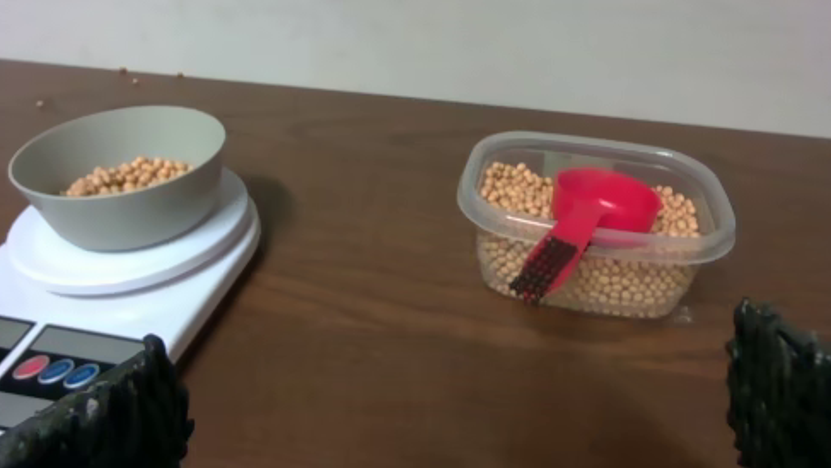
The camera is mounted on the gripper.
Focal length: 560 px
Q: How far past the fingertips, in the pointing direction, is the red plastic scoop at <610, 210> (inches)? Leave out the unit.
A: 8.7
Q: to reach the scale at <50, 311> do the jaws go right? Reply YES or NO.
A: NO
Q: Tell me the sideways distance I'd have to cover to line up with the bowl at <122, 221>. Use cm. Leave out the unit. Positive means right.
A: -17.4
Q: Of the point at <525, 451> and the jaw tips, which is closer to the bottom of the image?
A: the point at <525, 451>
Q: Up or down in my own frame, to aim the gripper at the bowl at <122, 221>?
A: down
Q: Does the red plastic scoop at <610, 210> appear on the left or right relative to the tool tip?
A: right
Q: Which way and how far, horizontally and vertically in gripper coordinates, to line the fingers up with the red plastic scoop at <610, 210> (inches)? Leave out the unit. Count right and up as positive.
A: 4.0, -3.2
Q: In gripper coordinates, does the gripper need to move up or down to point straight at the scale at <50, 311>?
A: down
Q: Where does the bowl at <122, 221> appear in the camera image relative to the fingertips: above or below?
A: above
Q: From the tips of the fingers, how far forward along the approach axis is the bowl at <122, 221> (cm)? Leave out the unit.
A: 19.3
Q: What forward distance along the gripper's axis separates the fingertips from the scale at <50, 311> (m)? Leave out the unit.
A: 0.172
